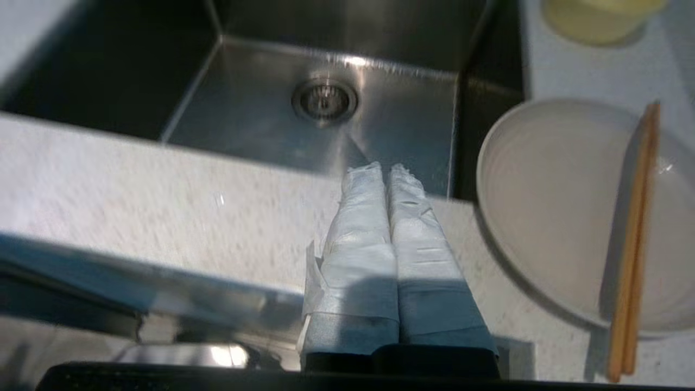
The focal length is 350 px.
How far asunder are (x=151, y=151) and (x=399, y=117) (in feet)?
1.386

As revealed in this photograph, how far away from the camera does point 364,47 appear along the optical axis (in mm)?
659

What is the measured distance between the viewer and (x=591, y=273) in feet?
0.823

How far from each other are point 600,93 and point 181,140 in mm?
591

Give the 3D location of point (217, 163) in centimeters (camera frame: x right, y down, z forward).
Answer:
(-11.0, -2.8, 29.3)

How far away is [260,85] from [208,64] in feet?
0.389

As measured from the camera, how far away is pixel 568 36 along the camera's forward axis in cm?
37.9

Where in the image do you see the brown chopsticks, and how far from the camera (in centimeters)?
[632, 239], 24.9 centimeters

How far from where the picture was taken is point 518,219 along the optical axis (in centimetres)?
27.0

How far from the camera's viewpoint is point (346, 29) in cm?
63.3

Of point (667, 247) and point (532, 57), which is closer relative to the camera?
point (667, 247)

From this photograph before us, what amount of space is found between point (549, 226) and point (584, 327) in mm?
75

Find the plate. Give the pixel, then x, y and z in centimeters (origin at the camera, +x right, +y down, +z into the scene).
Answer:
(553, 206), at (16.4, 0.7, 27.9)

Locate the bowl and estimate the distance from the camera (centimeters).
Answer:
[597,19], 35.3 centimeters

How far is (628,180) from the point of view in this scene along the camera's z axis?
0.948ft

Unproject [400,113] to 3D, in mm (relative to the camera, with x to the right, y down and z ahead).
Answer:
(91, -148, 620)

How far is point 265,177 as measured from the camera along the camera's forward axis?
288mm

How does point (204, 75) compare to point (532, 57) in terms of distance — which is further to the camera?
point (204, 75)

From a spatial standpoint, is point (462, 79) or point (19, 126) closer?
point (19, 126)

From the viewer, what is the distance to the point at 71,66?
1.276 feet
